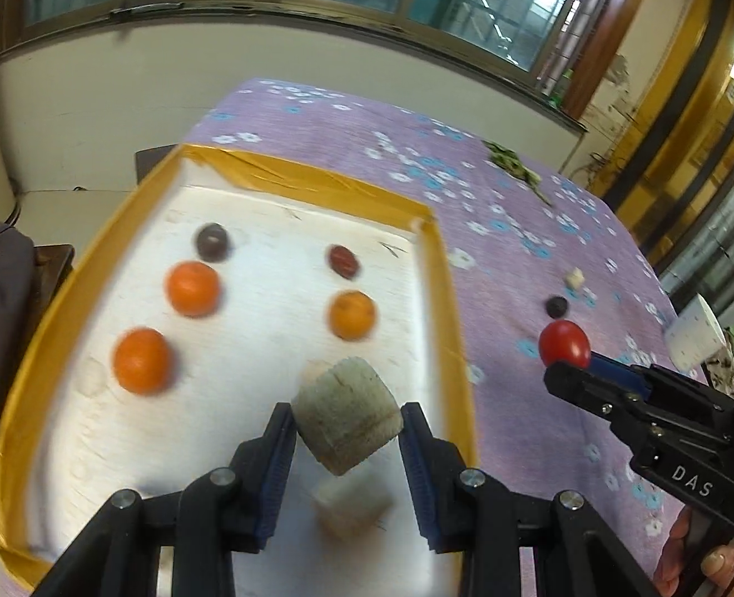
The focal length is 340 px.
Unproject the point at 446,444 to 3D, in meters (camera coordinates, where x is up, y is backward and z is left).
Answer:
(-0.042, -0.091, -0.024)

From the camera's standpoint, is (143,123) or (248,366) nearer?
(248,366)

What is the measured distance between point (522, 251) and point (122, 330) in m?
0.399

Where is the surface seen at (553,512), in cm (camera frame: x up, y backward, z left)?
(-5.0, -6.2, -4.7)

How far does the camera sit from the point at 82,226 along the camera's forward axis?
1.067 m

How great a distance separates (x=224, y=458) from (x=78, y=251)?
1.396m

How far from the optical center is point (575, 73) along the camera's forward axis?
100.8 cm

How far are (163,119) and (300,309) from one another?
4.322 feet

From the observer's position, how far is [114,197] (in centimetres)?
121.4

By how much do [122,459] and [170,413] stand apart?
0.038 metres

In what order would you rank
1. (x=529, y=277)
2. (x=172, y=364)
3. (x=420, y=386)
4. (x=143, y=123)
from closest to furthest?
(x=172, y=364) < (x=420, y=386) < (x=529, y=277) < (x=143, y=123)

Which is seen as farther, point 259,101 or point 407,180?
point 259,101

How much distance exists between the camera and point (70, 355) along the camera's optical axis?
0.444ft

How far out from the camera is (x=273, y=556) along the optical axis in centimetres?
12.5

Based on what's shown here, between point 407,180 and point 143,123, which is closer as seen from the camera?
point 407,180

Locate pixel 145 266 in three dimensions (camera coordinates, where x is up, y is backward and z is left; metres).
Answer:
(0.025, -0.199, 0.151)

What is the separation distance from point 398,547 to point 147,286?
0.721 feet

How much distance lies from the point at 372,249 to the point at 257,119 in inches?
10.43

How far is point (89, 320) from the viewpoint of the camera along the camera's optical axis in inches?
6.06

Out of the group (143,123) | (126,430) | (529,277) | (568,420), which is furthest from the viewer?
(143,123)

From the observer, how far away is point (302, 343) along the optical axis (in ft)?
0.684

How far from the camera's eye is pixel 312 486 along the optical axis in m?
0.156

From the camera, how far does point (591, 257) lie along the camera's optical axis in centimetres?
46.5
